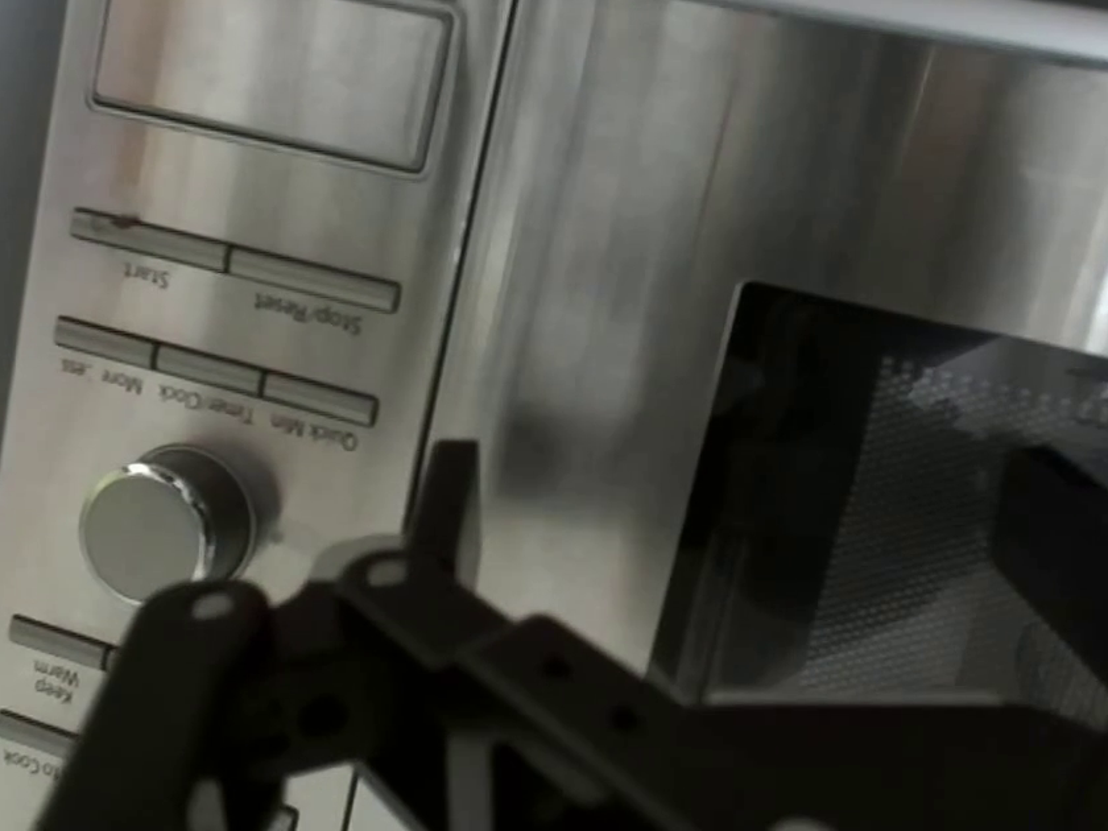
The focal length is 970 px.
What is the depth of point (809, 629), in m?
0.176
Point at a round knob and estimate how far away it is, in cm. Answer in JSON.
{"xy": [165, 516], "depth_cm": 17.7}
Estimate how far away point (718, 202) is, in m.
0.169
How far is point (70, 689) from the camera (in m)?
0.199
